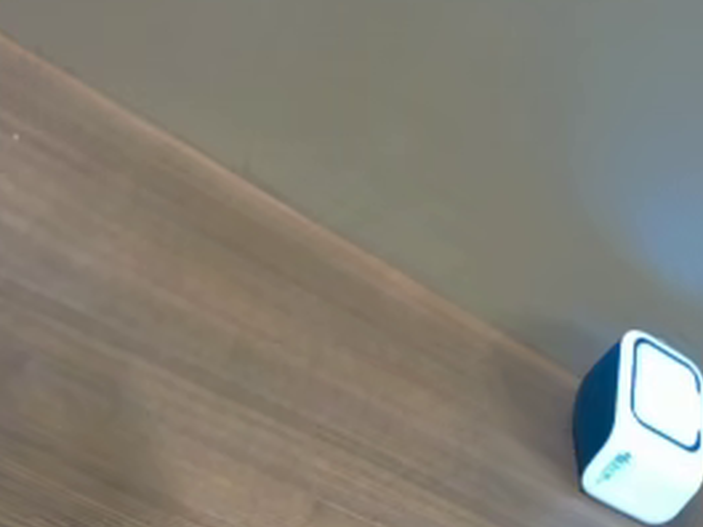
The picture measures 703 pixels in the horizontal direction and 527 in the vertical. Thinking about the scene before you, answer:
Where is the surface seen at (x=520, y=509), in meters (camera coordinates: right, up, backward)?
(0.114, -0.165, -0.563)

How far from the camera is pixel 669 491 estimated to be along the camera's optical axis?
603 millimetres

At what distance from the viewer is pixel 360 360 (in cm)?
60.0

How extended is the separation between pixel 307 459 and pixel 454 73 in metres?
0.30

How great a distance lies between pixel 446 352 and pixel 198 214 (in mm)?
208

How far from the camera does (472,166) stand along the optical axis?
0.67 m

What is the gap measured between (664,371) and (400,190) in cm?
25.2

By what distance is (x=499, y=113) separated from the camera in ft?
2.12

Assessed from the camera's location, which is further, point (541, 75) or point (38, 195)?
point (541, 75)

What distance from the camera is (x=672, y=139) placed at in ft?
2.06

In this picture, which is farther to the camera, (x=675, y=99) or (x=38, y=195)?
(x=675, y=99)

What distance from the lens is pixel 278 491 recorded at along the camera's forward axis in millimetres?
472

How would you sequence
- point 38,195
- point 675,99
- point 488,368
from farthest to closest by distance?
point 488,368, point 675,99, point 38,195

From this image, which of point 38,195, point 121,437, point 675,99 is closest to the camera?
point 121,437

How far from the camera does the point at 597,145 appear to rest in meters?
0.64

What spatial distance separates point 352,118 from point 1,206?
25.2 cm

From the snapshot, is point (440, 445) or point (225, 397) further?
point (440, 445)

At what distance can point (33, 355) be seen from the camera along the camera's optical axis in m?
0.46

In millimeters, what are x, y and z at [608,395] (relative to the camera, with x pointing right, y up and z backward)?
(196, -100, -633)

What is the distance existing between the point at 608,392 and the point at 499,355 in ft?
0.34

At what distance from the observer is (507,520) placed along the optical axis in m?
0.55

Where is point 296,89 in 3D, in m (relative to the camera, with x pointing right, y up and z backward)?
(-0.037, 0.129, -0.665)

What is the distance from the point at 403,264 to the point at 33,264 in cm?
30.2
